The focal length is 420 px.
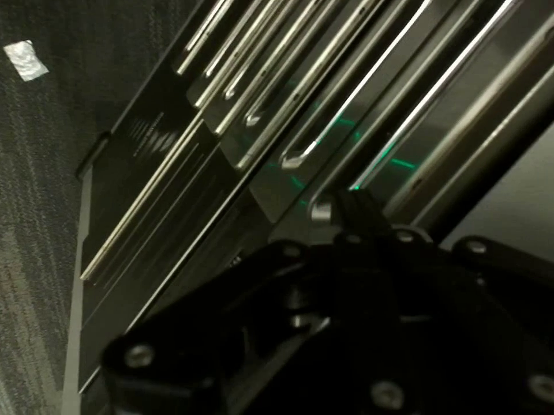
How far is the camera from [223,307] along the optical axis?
0.097 m

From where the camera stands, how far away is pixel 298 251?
0.122 meters

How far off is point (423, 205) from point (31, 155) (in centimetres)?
105.1

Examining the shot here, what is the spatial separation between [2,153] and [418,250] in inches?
42.92

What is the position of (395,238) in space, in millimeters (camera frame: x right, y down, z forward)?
(36, 9, 126)

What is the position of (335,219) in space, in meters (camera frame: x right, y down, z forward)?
(0.021, 0.004, 0.154)

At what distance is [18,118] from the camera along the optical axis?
95.9 centimetres

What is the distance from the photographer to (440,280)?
97mm

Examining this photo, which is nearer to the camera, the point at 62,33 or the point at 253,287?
the point at 253,287

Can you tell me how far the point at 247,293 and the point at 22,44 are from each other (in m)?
1.022

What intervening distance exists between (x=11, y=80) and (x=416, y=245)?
1.044 meters

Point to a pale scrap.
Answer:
(26, 59)

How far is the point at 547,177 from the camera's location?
133 mm

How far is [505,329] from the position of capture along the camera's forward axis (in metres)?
0.077

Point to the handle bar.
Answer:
(433,95)

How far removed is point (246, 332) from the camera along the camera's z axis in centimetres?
11.0

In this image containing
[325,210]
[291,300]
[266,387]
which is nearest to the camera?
[266,387]

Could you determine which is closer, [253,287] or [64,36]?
[253,287]

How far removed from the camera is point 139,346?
0.086 metres
